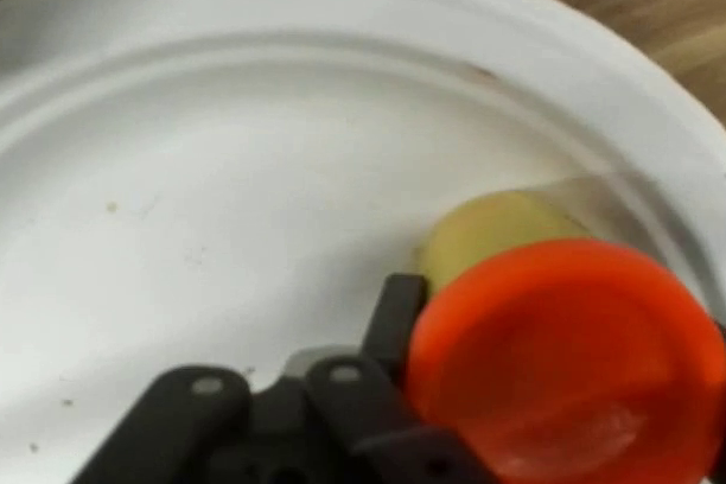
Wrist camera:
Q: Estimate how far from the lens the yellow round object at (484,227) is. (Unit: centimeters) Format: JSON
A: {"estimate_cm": 16.1}
